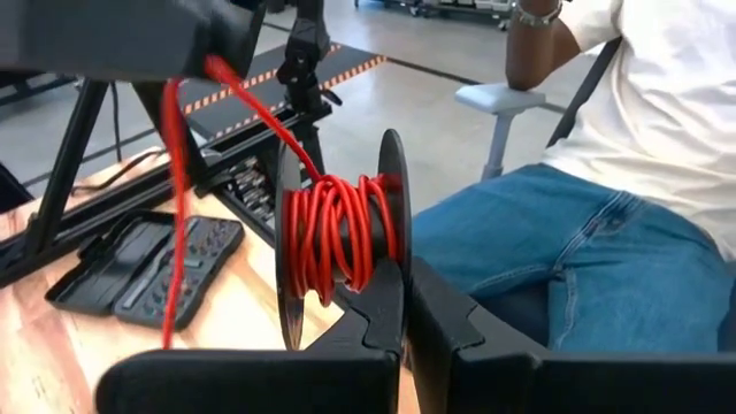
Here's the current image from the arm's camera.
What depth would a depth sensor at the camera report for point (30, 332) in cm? Around 42.3 centimeters.
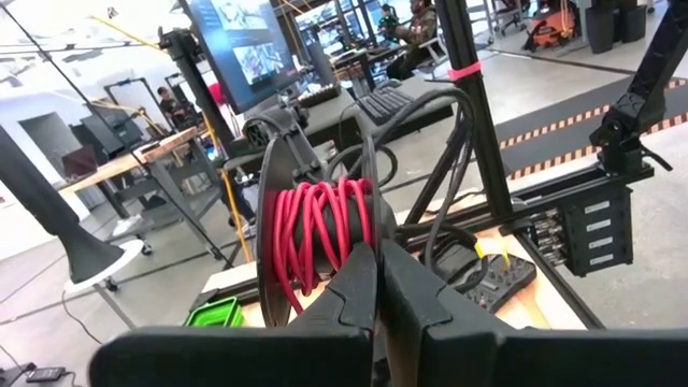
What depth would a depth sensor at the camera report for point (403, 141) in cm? Around 375.3 centimeters.
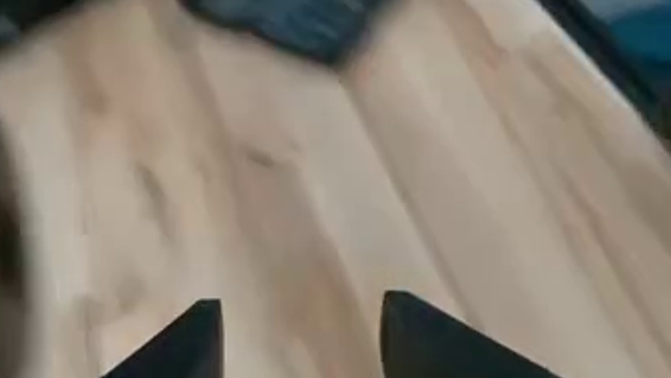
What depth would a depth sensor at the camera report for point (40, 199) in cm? Around 50.9 centimeters.
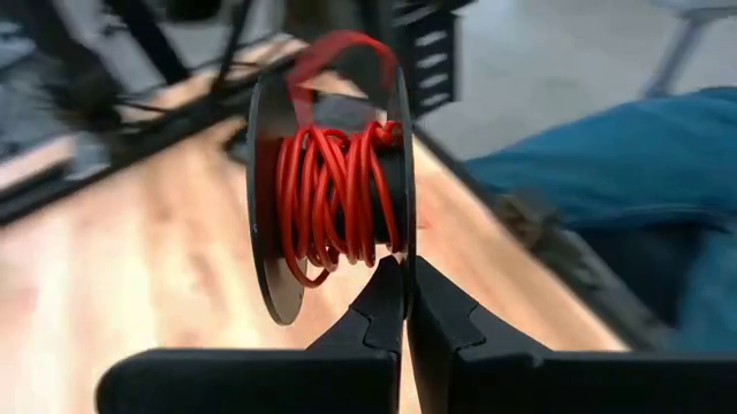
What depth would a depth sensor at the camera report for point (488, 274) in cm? Around 35.8 centimeters.
